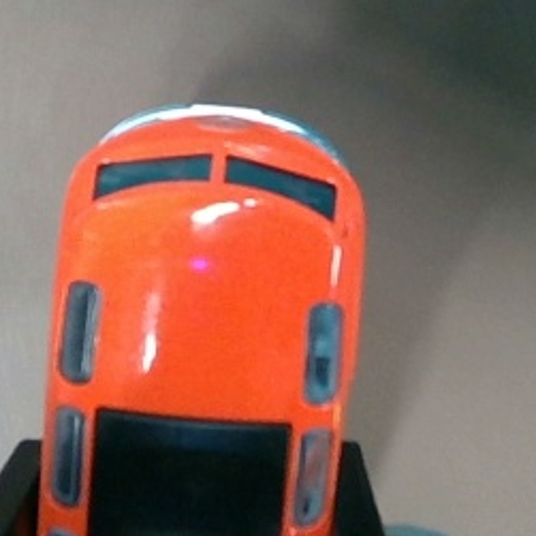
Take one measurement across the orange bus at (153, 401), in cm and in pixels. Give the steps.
Real size ≈ 4.0 cm
Edges: (47, 393), (343, 416)
Size in pixels = √((343 - 47)² + (416 - 393)²) = 297 px
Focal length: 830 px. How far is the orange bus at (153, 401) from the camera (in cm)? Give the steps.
Depth = focal length · real size / size in pixels = 830 · 4.0 / 297 = 11.2 cm
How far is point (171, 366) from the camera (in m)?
0.108
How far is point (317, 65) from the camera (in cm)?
20.7
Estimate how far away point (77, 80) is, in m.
0.205
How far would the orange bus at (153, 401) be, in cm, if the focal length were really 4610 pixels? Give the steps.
Depth = focal length · real size / size in pixels = 4610 · 4.0 / 297 = 62.1 cm
